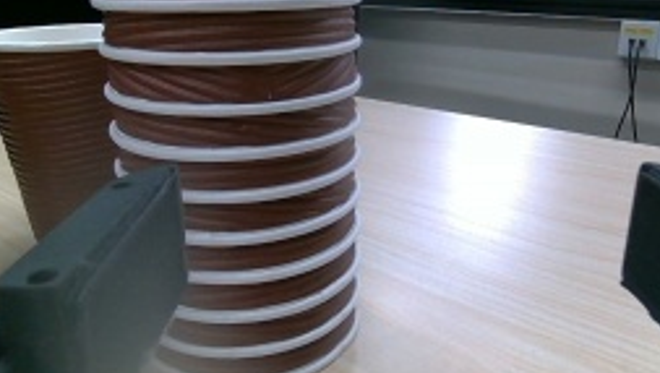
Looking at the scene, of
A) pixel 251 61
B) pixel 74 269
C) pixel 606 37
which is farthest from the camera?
pixel 606 37

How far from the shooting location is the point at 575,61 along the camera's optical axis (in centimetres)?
140.1

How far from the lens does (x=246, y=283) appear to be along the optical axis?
18.3 cm

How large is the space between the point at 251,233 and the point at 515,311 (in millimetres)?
127

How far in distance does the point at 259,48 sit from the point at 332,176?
0.049 metres

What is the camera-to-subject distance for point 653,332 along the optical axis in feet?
0.735

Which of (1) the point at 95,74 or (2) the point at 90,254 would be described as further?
(1) the point at 95,74

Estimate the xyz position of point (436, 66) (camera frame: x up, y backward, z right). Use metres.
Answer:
(0.360, -1.667, 0.321)

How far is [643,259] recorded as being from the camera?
89 millimetres

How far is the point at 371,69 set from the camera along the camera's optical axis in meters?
1.827

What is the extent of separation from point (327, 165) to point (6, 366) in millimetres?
126

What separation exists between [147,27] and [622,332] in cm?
20.8

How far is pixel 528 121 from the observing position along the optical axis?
153.2 centimetres

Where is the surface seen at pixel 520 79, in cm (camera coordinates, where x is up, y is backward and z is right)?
(29.3, -151.2, 52.1)

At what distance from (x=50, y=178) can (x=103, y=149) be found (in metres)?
0.025

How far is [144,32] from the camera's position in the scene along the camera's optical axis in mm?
160

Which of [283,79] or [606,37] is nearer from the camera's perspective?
[283,79]

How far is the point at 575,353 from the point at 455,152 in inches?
9.88

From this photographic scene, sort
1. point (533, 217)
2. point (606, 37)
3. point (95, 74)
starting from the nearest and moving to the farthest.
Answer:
1. point (95, 74)
2. point (533, 217)
3. point (606, 37)

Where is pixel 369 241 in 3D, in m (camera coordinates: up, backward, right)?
(-0.029, -0.307, 0.021)

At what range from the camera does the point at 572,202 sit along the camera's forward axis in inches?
13.73

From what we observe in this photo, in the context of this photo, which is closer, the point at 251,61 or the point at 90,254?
the point at 90,254

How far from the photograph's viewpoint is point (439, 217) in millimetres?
332
